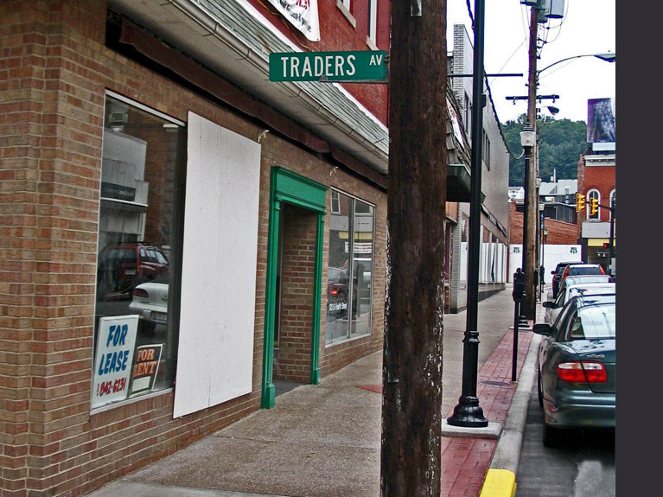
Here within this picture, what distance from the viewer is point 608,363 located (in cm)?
782

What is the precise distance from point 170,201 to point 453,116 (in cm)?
1725

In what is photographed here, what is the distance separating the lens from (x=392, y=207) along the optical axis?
4.92 meters

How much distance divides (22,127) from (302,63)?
6.54 feet

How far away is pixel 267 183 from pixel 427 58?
4825mm

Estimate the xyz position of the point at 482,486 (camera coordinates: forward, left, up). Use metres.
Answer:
(6.78, -1.19, -1.88)

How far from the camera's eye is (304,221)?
11722 mm

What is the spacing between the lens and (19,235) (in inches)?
226

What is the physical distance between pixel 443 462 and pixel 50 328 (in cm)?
361

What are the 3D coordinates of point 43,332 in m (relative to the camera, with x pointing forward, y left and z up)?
(5.72, 1.97, -0.57)

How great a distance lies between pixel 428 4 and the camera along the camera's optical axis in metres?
4.90

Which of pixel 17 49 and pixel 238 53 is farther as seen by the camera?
pixel 238 53

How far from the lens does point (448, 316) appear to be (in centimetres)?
2611

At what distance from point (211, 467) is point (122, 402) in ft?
3.34

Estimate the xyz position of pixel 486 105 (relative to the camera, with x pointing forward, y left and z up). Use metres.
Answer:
(34.40, -6.20, 5.76)

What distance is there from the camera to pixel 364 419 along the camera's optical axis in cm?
933

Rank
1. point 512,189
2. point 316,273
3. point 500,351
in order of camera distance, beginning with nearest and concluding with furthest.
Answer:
1. point 316,273
2. point 500,351
3. point 512,189

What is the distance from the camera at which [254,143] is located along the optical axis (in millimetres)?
9037

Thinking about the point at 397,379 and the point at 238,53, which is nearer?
the point at 397,379

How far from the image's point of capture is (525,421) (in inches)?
380

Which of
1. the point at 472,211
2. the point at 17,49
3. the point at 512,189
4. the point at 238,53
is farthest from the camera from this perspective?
the point at 512,189

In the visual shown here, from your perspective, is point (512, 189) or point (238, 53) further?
point (512, 189)

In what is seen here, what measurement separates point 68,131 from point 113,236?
103 centimetres
